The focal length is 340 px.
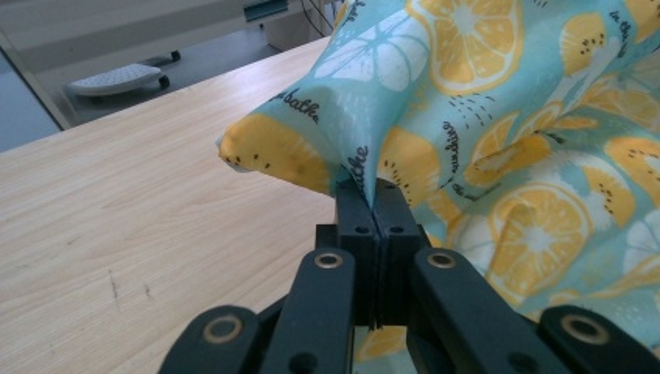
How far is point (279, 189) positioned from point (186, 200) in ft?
0.292

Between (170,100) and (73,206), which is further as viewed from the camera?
(170,100)

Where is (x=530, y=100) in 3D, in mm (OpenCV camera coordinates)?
(81, -35, 137)

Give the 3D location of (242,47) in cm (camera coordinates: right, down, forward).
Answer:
(-53.5, -84.6, 203.9)

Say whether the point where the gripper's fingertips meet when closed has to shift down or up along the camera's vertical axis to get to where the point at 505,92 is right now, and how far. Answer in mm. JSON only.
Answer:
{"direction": "up", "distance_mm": 41}

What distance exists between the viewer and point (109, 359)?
217 millimetres

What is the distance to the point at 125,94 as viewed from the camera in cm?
170.6

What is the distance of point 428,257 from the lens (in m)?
0.070

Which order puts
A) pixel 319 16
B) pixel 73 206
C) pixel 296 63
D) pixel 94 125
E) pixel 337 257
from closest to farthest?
pixel 337 257
pixel 73 206
pixel 94 125
pixel 296 63
pixel 319 16

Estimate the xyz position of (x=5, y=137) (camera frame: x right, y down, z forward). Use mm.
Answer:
(-1058, -161, 1093)

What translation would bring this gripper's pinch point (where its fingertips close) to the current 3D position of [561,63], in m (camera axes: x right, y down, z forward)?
(0.084, -0.058, 0.022)

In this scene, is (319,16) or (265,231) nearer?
(265,231)

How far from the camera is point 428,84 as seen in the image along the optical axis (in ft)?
0.362

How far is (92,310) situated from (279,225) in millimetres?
148

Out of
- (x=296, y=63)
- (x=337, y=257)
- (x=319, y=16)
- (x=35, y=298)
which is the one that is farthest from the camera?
(x=319, y=16)

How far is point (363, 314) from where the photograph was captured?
81mm

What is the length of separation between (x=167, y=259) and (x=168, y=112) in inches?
9.45

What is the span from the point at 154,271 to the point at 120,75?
5.687ft

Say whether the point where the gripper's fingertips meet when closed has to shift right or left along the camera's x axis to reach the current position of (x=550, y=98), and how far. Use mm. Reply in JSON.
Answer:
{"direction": "right", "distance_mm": 82}

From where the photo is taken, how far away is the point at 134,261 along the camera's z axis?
0.272 m

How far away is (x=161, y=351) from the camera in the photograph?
21.9 centimetres

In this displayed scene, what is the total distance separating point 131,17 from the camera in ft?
3.860

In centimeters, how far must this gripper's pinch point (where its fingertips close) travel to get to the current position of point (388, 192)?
2.0

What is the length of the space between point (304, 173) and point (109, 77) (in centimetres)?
190.9

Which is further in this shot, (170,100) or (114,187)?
(170,100)

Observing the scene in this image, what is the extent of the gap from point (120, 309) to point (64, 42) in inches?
49.16

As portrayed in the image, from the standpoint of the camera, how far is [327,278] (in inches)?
2.58
